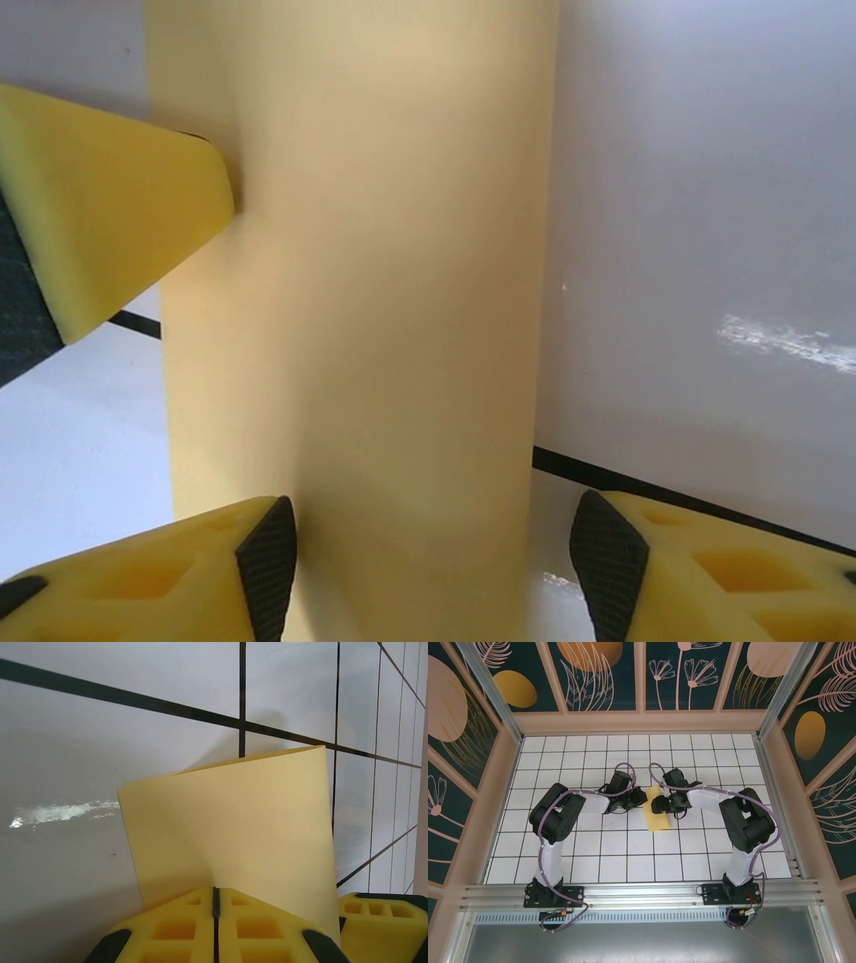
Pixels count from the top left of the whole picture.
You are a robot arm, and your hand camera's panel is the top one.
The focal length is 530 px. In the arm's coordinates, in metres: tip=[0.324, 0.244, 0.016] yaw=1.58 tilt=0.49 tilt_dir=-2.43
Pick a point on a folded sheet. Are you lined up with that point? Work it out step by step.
Folded sheet: pixel (360, 268)
Spot straight below the gripper: (438, 521)
Error right in the picture ≈ -0.013 m
Error up in the picture ≈ 0.044 m
Picture right, in the arm's axes = (cos(yaw), sin(yaw)) = (cos(1.58), sin(1.58)) = (-0.009, 1.000)
Picture up, in the arm's axes = (-sin(yaw), cos(yaw)) = (-1.000, -0.009)
Move = error right · picture right + error up · picture up = -0.013 · (-0.009, 1.000) + 0.044 · (-1.000, -0.009) = (-0.044, -0.013) m
Goal = tip + move = (0.324, 0.244) + (-0.044, -0.013) = (0.280, 0.231) m
Length of the move = √((-0.044)² + (-0.013)²) = 0.046 m
Lined up (within 0.02 m)? 0.046 ≥ 0.02, so no
